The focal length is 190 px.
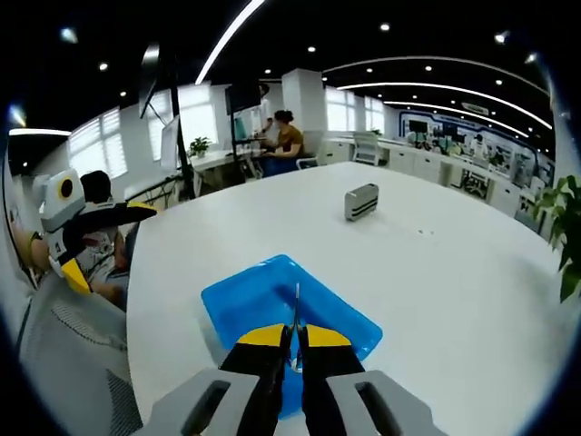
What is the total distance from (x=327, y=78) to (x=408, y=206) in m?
5.279

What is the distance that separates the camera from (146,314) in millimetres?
215

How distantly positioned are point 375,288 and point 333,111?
222.96 inches

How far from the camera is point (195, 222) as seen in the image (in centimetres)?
48.4

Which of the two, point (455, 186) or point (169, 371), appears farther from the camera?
point (455, 186)

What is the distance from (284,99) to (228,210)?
3.945 metres

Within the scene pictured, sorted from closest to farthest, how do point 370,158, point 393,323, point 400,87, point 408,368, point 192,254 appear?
point 408,368
point 393,323
point 192,254
point 370,158
point 400,87

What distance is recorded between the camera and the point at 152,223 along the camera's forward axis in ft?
1.693

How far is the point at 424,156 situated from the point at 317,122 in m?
2.359

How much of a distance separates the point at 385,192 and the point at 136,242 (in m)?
0.811

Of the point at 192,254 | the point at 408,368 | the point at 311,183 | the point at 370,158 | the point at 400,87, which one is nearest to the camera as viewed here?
the point at 408,368

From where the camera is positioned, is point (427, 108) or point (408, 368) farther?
point (427, 108)

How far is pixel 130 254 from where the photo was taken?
0.629 meters

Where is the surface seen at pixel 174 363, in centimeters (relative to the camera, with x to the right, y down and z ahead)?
(-14.2, 15.8, 15.6)

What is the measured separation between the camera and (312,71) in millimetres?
2860

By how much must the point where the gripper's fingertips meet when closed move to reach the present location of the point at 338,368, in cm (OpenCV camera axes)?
(1.3, -1.0, -6.7)

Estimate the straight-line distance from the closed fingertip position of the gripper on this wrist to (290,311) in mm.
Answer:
113

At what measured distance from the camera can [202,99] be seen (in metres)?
3.115

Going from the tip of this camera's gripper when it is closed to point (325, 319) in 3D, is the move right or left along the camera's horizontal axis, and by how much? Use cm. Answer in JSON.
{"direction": "right", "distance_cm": 3.3}

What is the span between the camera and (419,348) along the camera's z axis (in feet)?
0.523

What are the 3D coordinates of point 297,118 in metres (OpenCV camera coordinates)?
(0.082, -2.248, 3.330)

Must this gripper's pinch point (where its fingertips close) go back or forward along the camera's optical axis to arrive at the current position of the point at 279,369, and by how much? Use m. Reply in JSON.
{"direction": "back", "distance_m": 0.065}

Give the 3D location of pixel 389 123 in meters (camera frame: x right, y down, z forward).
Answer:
(3.662, -4.122, 5.738)

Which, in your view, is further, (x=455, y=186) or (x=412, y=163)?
(x=455, y=186)

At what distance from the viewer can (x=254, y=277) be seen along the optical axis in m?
0.237

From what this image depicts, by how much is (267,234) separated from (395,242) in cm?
26.8

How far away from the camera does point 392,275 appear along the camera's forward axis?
0.273 metres
